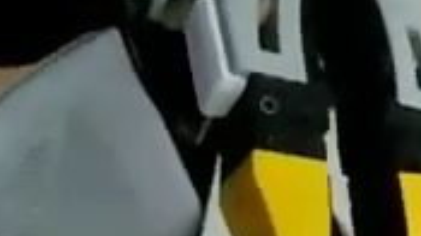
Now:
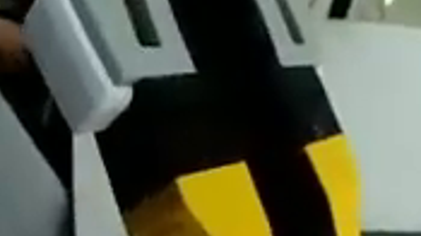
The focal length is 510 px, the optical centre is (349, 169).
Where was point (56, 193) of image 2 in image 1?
[191, 207]
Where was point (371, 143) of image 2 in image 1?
out of view
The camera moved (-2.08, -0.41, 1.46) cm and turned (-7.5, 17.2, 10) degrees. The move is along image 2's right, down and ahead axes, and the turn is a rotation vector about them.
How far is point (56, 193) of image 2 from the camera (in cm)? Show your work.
Same point in image 1: (191, 207)
Lens distortion: too large to triangulate
Depth by eye ~ 32.6 cm
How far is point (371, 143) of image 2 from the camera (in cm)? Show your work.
Same point in image 1: out of view, so can't triangulate
Depth by eye ~ 49.0 cm
